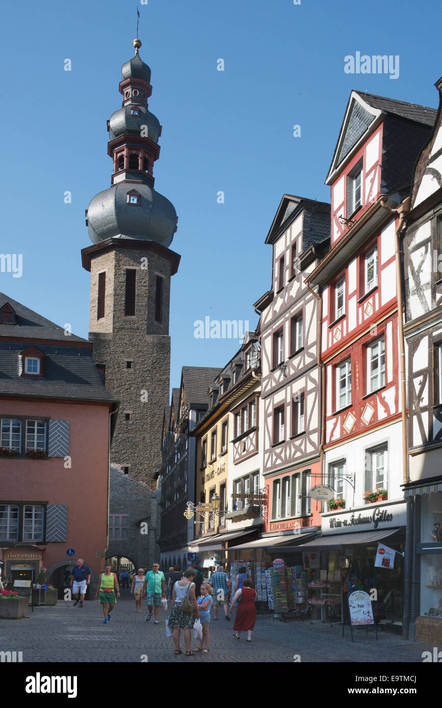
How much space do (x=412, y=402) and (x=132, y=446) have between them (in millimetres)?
41536

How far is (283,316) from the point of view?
2781 centimetres

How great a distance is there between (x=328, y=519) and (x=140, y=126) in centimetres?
5216

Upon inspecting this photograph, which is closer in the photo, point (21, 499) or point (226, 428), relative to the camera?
point (21, 499)

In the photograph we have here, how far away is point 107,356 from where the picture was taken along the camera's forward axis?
193ft

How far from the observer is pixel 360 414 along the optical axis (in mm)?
20266

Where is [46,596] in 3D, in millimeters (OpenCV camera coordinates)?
(-5114, 7104, 26062)

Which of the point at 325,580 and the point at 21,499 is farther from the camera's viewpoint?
the point at 21,499

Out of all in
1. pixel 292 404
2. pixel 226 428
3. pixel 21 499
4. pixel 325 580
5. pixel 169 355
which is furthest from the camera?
pixel 169 355

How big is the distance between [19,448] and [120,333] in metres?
27.4

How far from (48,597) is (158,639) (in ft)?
38.2

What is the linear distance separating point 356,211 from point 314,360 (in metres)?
4.63

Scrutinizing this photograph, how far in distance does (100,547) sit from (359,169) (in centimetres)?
1775

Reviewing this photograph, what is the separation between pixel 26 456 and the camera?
32438 millimetres

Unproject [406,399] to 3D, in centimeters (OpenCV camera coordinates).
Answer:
(360, 89, 1731)

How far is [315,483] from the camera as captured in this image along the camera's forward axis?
74.8 feet

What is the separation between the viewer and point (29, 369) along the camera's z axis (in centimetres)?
3453

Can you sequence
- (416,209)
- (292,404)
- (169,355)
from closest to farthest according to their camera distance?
(416,209) → (292,404) → (169,355)

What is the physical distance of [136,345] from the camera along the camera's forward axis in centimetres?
5931

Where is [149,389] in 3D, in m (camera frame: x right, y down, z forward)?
(-4.72, 2.33, 58.56)

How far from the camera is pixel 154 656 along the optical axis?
494 inches

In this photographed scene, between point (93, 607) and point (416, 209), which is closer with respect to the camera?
point (416, 209)

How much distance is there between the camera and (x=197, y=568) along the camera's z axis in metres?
43.0
